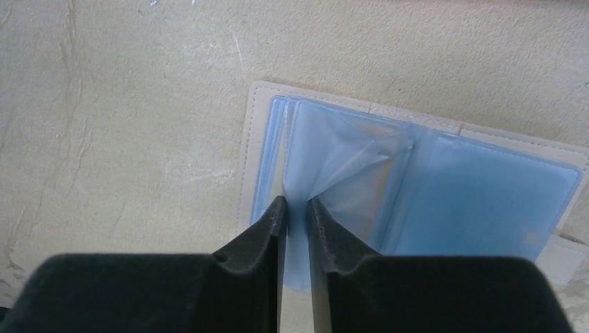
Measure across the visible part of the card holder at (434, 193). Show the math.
True span ≈ 15.5 cm
Edge pixels: (256, 184), (542, 247)
Apparent span = √((542 − 256)² + (247 − 184)²) = 293 px
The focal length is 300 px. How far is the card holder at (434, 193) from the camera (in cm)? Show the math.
Depth = focal length × true span ÷ apparent span = 300 × 15.5 ÷ 293 = 15.9 cm
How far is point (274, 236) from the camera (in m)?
0.093
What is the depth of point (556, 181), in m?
0.147
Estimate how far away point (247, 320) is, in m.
0.057
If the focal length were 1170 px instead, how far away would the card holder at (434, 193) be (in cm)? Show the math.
Depth = focal length × true span ÷ apparent span = 1170 × 15.5 ÷ 293 = 61.9 cm
